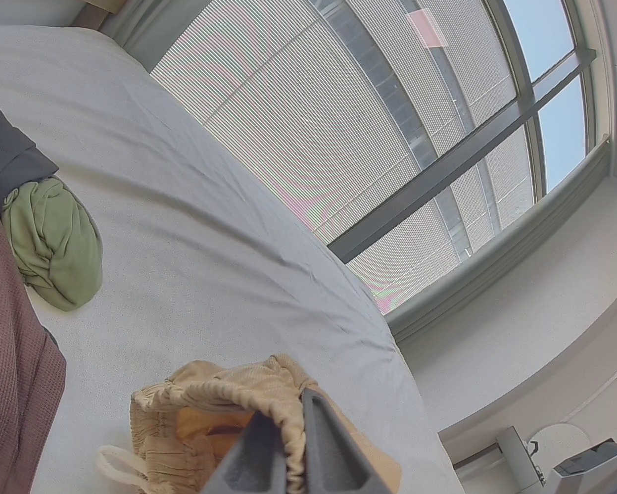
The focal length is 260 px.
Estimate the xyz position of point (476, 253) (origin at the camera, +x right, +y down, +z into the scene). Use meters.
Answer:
(1.236, 0.035, 1.707)

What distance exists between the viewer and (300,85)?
1.056 meters

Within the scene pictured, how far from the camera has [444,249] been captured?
1.742 m

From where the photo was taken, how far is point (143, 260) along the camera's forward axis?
0.942 ft

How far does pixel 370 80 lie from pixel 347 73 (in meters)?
0.126

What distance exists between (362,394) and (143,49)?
1.340 m

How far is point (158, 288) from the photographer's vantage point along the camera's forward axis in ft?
0.923

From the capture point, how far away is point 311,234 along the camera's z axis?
1.283 metres

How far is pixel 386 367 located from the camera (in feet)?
2.882

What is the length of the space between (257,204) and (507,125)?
61.11 inches

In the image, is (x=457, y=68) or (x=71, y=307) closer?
(x=71, y=307)

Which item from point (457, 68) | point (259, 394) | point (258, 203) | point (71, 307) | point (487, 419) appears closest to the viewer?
point (259, 394)

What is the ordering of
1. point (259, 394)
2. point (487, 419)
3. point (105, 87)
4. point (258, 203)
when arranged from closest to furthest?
point (259, 394) < point (105, 87) < point (258, 203) < point (487, 419)

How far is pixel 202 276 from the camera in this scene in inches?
14.47

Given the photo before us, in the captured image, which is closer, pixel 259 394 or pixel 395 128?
pixel 259 394

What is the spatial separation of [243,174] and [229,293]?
659 millimetres

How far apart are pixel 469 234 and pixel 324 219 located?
1.117 metres

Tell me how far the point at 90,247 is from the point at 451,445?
105.25 inches

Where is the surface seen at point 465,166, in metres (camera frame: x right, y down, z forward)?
(0.914, -0.473, 1.343)

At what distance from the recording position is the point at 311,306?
2.172ft

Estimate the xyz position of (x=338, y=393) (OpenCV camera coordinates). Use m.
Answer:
(0.064, 0.295, 0.472)

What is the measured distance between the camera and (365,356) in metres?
0.757

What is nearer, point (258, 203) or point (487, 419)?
point (258, 203)
